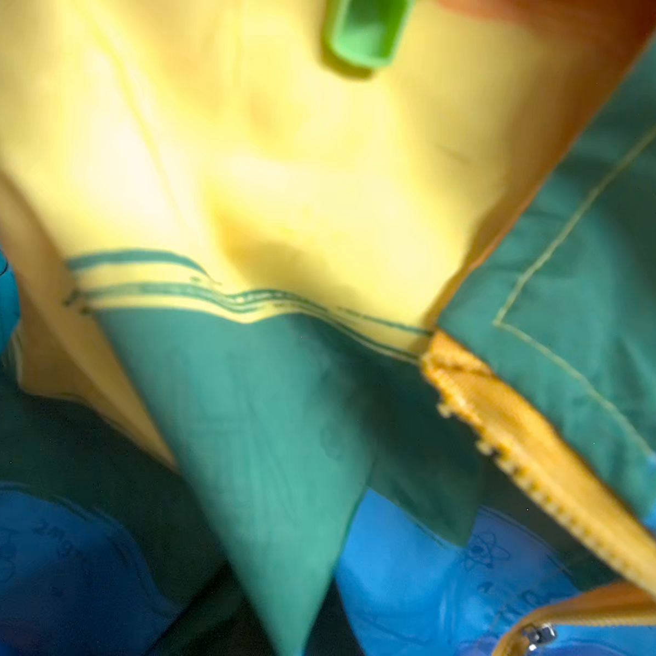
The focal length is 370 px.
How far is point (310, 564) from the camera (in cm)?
7.0
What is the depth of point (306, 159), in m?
0.06
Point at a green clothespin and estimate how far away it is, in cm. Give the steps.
Position in the image: (367, 23)
Opposite edges: (325, 34), (401, 34)
Span in pixels = 401 - 325 = 76 px
Real span ≈ 1.1 cm
Depth = focal length · real span / span in pixels = 370 · 1.1 / 76 = 5.4 cm
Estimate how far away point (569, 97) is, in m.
0.06
